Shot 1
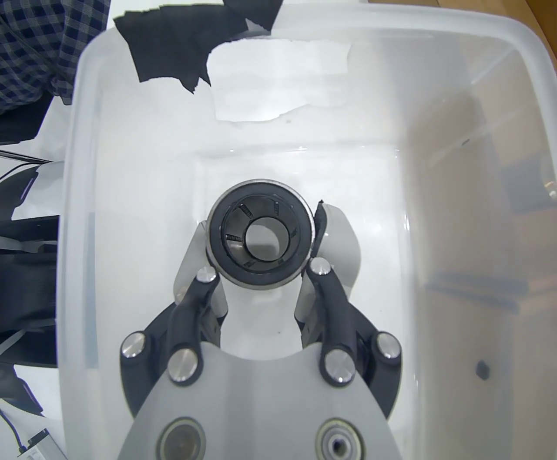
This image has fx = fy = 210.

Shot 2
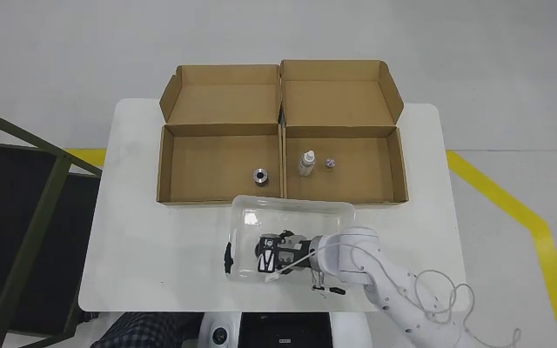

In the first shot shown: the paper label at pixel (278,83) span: 0.070m
